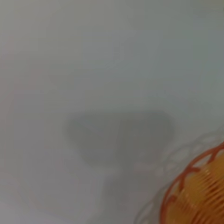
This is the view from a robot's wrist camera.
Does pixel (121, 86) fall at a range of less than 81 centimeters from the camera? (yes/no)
yes
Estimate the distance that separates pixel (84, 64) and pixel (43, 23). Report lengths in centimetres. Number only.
9.9
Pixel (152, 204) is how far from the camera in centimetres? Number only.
26.8
